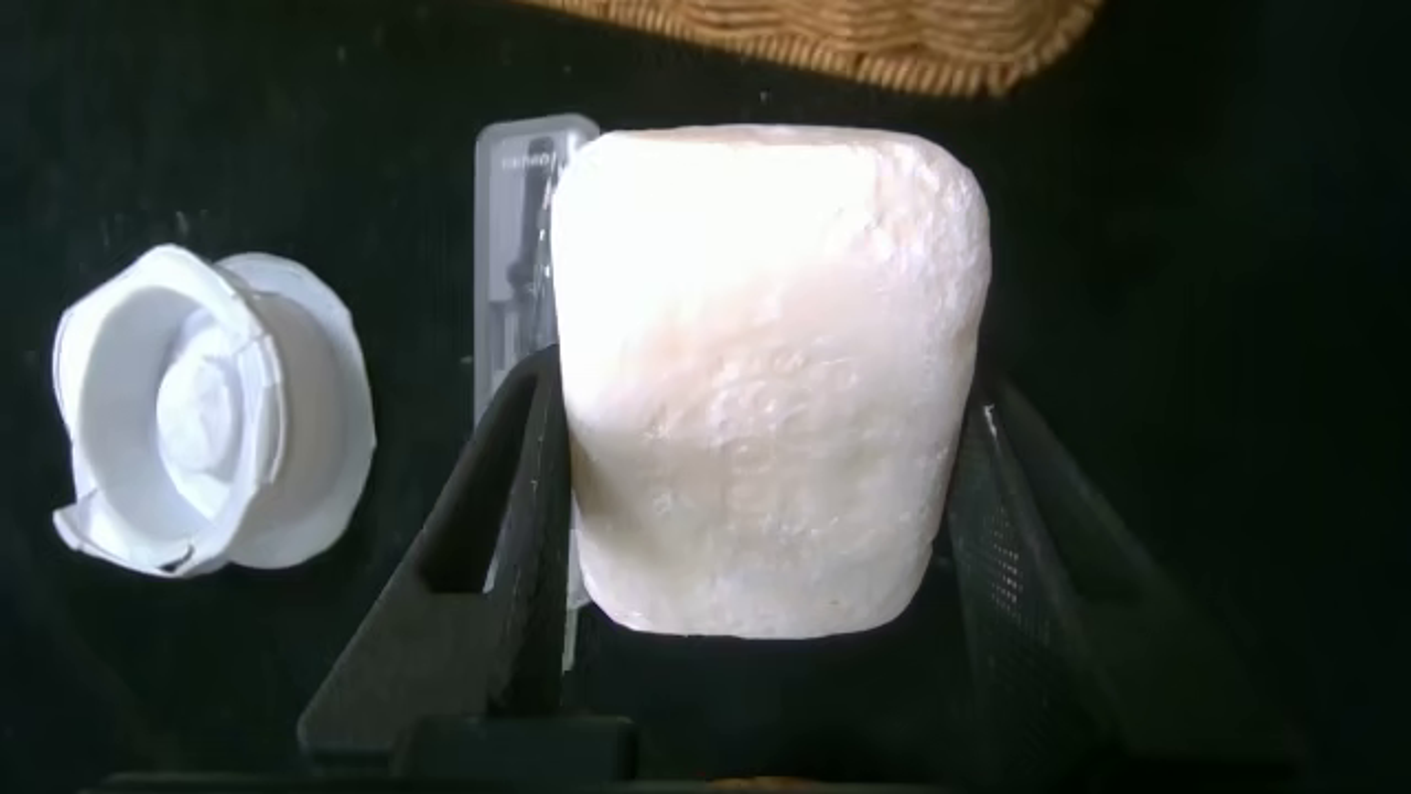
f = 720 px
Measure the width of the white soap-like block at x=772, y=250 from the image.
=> 6.2 centimeters
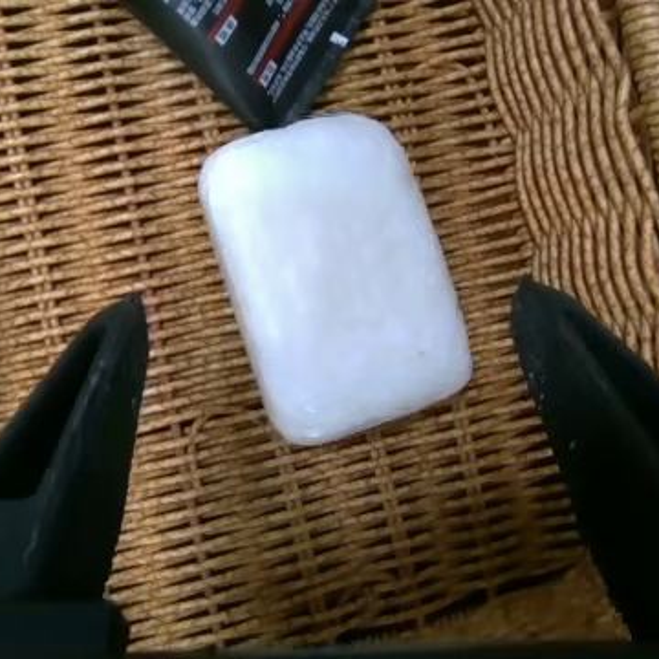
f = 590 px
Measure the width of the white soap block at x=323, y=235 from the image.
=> 5.8 centimeters
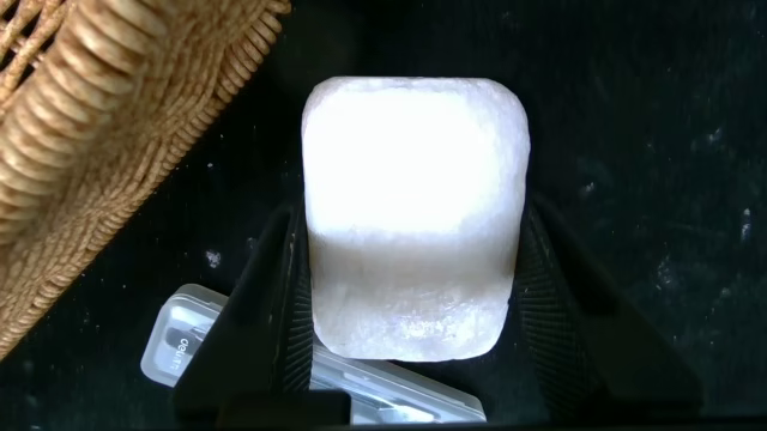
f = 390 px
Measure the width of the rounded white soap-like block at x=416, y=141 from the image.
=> 5.9 centimeters
